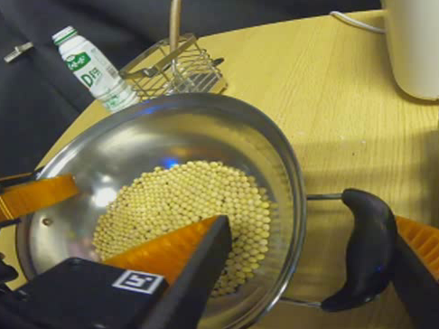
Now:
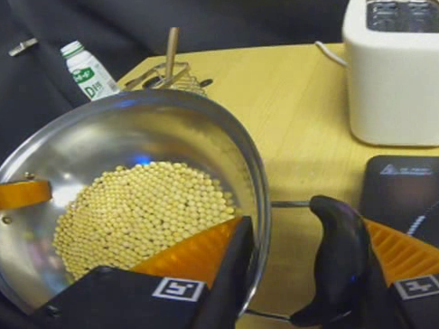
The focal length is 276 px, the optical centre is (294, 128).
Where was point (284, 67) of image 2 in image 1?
[302, 38]
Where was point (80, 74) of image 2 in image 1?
[75, 60]
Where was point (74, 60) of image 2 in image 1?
[67, 45]
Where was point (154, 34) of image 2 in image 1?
[154, 22]
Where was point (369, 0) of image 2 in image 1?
out of view
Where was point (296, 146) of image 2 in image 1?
[336, 114]
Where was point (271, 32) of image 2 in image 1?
[279, 10]
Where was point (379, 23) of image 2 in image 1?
out of view
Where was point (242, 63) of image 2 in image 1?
[253, 40]
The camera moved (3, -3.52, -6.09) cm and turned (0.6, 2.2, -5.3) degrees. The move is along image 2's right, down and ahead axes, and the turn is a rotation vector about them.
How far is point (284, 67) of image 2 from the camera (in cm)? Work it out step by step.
In image 1: (302, 38)
Lens distortion: too large to triangulate
Depth ~ 48.8 cm
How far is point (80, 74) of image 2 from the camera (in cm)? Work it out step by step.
In image 1: (75, 60)
Lens distortion: too large to triangulate
Depth ~ 33.7 cm
